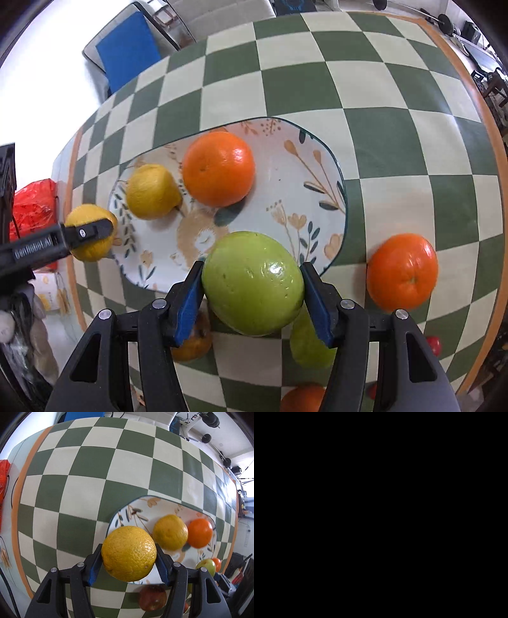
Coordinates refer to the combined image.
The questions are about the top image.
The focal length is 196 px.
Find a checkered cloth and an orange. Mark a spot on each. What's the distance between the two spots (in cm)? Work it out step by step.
Checkered cloth: at (397, 133), depth ~ 13.9 cm
Orange: at (219, 167), depth ~ 13.2 cm
Offset in the image plane ~ 17.0 cm
Depth offset = 13.9 - 13.2 = 0.7 cm
Straight-line distance = sqrt(offset in the image plane**2 + depth offset**2) = sqrt(17.0**2 + 0.7**2) = 17.0 cm
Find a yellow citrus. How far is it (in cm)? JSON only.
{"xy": [152, 192], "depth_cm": 15.3}
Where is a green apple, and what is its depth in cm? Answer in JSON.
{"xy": [253, 282], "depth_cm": 8.7}
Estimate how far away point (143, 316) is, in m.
0.07
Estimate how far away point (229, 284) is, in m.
0.09
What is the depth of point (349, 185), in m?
0.15
